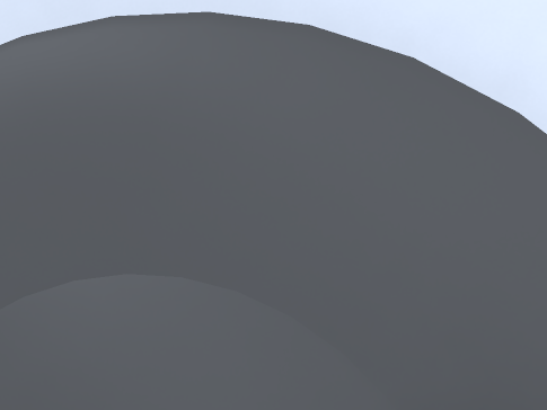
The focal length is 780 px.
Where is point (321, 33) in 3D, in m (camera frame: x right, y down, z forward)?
(0.009, -0.032, 0.147)

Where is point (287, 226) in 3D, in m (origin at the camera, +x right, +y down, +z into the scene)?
(0.003, 0.004, 0.148)

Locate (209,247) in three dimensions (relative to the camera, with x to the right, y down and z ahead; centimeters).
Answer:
(-1.3, 0.8, 15.4)

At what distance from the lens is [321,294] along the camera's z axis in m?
0.146

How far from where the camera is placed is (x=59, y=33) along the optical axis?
0.535 feet

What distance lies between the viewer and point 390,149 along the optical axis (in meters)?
0.141

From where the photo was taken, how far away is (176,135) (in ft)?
0.510

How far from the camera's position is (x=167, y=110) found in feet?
0.512

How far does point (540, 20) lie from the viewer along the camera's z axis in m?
0.154

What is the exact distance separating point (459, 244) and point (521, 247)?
0.010 meters

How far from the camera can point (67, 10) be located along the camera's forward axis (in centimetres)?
18.6

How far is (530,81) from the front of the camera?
0.496 ft

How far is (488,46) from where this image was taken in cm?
15.5
